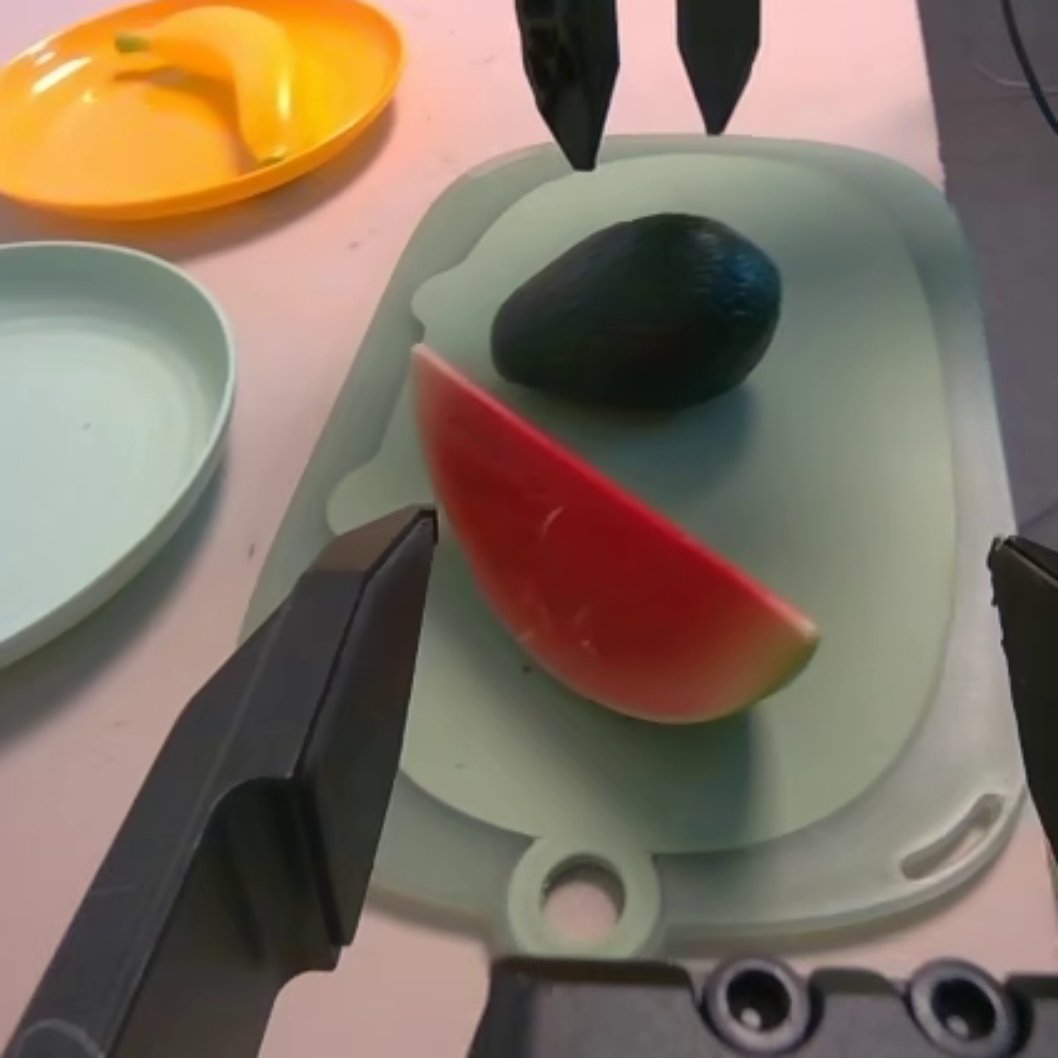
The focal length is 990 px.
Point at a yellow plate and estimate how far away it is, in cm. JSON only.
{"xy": [88, 133], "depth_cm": 45.5}
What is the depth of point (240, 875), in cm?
7.9
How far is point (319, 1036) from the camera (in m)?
0.21
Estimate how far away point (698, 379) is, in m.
0.30
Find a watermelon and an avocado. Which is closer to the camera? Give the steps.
Watermelon: pixel (641, 618), depth ~ 21.6 cm
Avocado: pixel (658, 312), depth ~ 29.2 cm
Compare the depths: 21.6 < 29.2
Closer to the camera: watermelon
